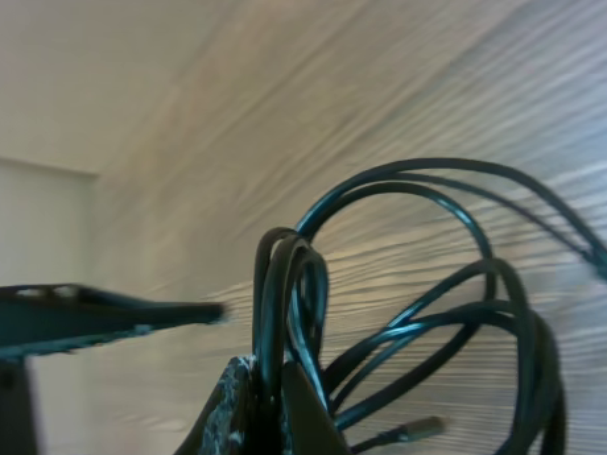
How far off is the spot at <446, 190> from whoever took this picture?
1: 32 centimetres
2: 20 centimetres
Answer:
1
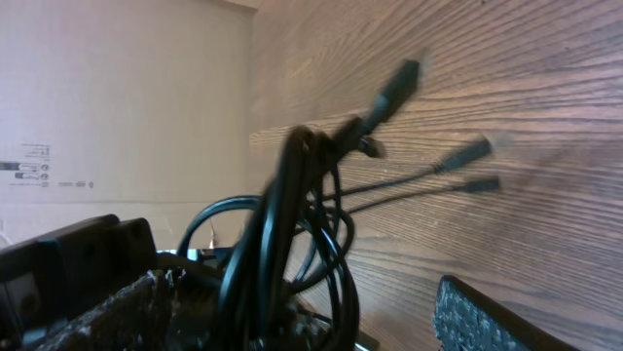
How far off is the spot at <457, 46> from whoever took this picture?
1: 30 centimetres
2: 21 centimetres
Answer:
1
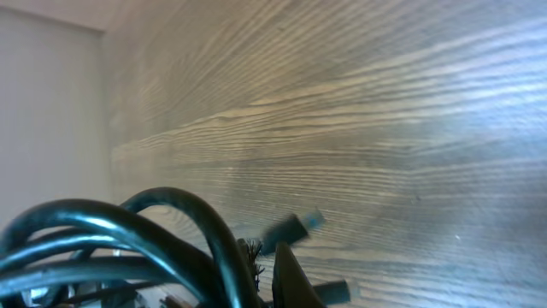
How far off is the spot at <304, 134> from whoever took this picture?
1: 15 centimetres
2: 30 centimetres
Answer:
2
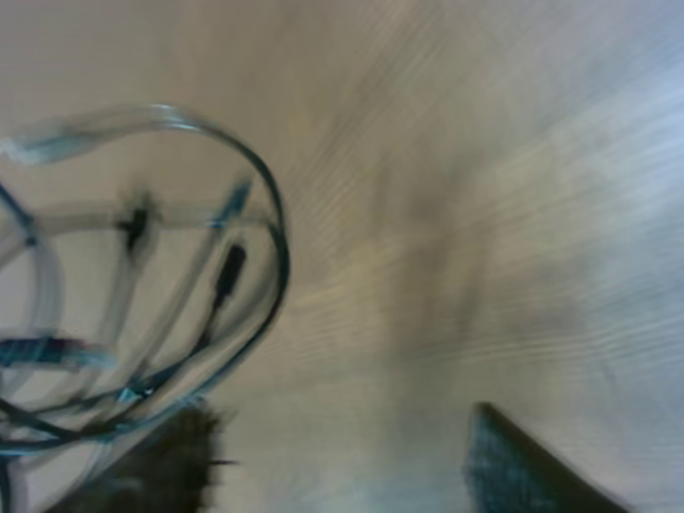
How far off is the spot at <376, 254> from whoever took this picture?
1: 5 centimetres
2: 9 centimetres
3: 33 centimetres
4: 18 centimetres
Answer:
3
